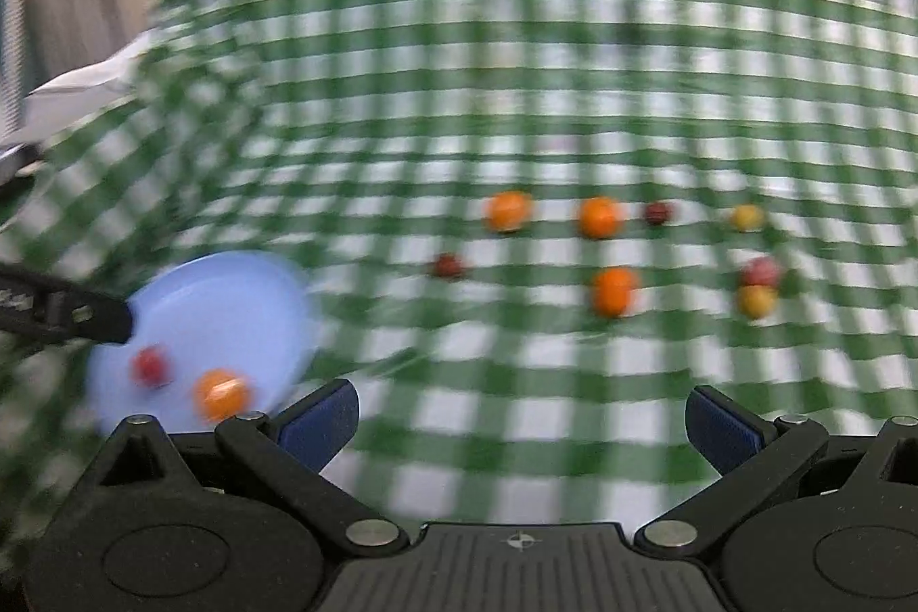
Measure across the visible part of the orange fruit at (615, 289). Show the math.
Physical span ~ 3.7 cm
Opposite edges: (615, 267), (615, 317)
Span in pixels = 317 - 267 = 50 px
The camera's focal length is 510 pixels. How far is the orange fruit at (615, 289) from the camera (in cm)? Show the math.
Distance from the camera = focal length * physical span / span in pixels = 510 * 3.7 / 50 = 37.7 cm
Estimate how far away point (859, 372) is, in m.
0.31
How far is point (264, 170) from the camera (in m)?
0.53
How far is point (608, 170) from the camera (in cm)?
50.9
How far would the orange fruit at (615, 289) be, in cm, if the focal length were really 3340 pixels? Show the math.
Distance from the camera = focal length * physical span / span in pixels = 3340 * 3.7 / 50 = 247.2 cm
